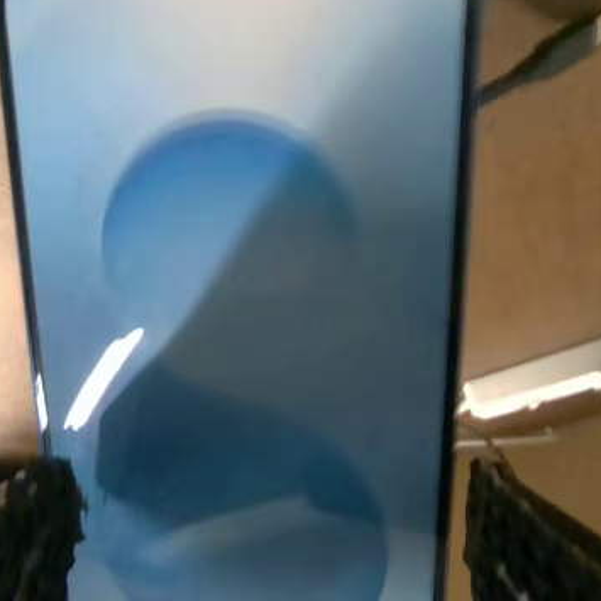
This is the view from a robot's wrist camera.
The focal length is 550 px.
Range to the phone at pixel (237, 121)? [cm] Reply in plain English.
6.4 centimetres, roughly.
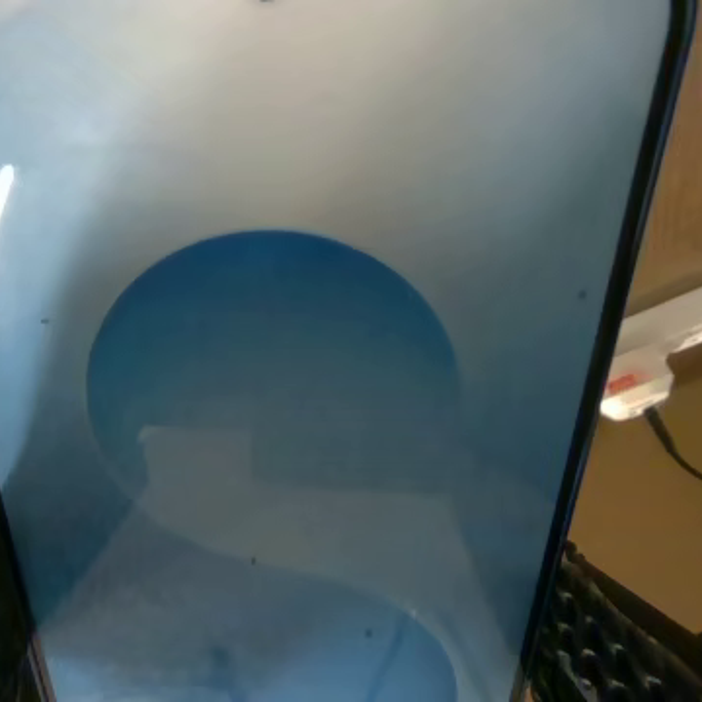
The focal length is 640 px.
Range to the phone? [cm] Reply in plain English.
6.5 centimetres, roughly.
